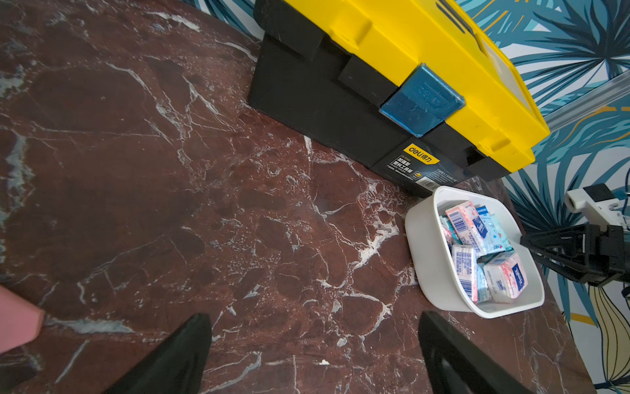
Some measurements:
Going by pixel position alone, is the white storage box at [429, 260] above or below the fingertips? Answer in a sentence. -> In the picture, the white storage box at [429, 260] is above the fingertips.
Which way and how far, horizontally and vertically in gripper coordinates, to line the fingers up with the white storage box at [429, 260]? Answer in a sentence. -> In the gripper's frame, pointing the fingers straight at the white storage box at [429, 260] calls for a shift of 0.152 m to the right and 0.116 m down.
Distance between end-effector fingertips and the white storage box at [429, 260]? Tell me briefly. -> Around 0.251 m, I'd say.
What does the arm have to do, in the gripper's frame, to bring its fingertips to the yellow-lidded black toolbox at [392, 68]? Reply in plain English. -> 0.073 m to the right, 0.095 m up and 0.171 m forward, relative to the hand.
